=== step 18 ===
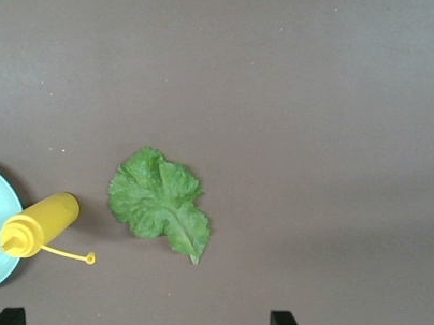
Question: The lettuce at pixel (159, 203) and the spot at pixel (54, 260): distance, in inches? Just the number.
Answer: 6.9

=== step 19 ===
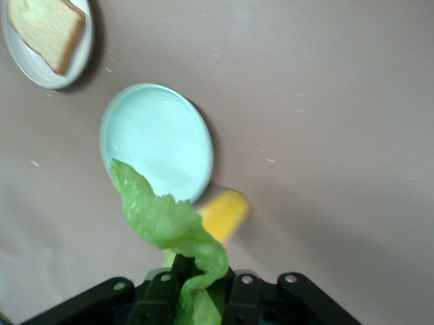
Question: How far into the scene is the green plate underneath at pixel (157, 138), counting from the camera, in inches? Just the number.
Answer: 16.5

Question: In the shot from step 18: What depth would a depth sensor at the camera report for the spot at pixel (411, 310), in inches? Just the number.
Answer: 23.4

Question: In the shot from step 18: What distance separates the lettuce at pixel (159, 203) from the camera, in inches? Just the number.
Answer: 21.7

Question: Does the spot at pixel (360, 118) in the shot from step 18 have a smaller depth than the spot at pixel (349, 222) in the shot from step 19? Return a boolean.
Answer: false

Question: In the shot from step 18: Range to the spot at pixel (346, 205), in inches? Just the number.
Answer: 22.5

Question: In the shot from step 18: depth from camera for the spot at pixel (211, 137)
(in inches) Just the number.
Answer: 21.8

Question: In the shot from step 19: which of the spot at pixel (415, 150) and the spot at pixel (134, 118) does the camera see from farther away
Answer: spot at pixel (134, 118)

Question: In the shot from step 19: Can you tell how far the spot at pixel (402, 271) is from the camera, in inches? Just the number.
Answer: 13.0

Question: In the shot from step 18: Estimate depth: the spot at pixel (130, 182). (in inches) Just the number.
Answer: 21.7

